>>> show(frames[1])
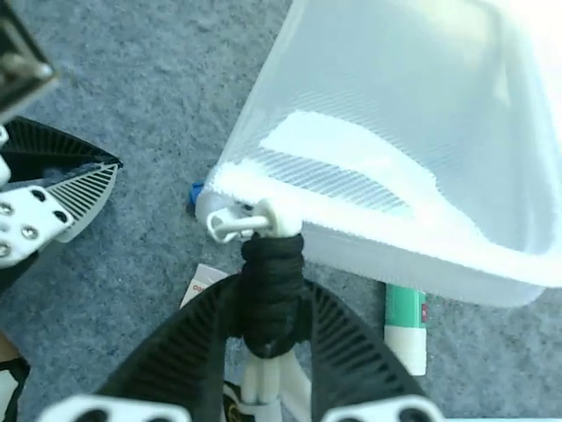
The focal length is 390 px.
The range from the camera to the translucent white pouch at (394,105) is 0.23 meters.
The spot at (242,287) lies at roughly 0.11 meters from the camera.
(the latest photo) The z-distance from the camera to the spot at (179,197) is 0.22 meters.
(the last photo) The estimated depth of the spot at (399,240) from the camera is 0.14 meters.
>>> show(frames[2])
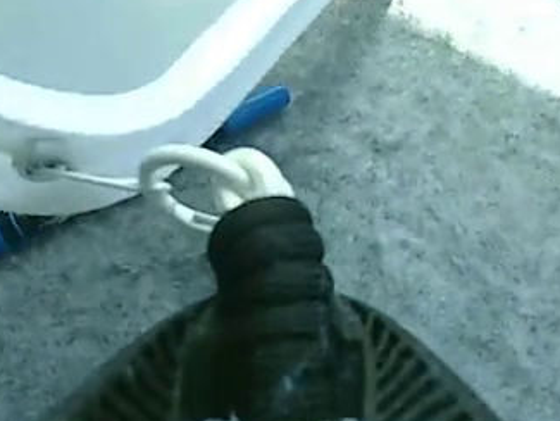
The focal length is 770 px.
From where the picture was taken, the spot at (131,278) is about 0.25 meters away.
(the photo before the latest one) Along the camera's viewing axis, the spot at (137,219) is 0.22 meters out.
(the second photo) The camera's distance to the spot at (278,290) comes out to 0.11 meters.
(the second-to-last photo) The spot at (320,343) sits 0.10 meters from the camera.
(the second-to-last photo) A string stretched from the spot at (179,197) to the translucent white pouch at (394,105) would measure 0.13 meters.
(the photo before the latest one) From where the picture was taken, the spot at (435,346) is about 0.21 meters away.
